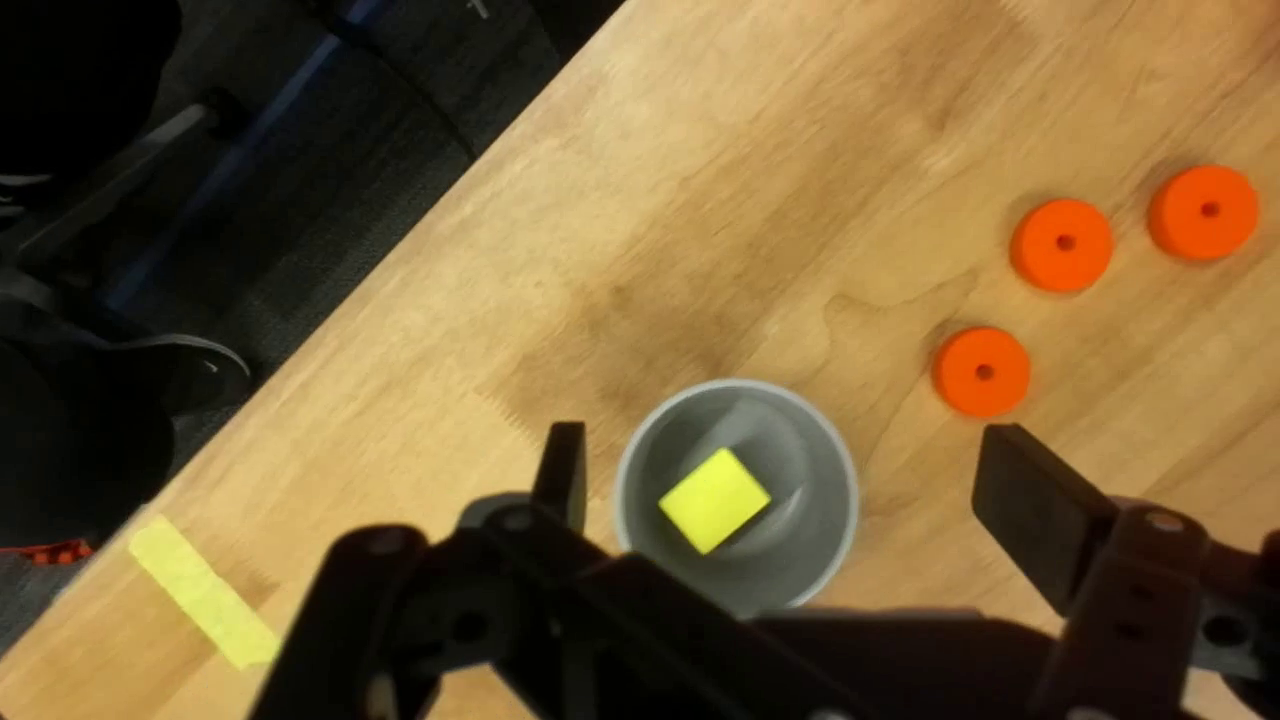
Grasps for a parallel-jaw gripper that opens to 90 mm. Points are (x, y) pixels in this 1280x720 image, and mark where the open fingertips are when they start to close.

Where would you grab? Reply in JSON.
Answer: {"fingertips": [[1035, 178], [1073, 316]]}

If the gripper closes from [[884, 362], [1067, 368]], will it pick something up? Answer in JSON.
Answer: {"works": true}

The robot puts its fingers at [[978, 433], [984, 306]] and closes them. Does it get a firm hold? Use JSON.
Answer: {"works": true}

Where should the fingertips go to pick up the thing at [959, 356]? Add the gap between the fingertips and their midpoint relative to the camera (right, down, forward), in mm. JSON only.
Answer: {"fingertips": [[967, 435], [982, 304]], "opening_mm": 55, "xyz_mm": [138, 2, 306]}

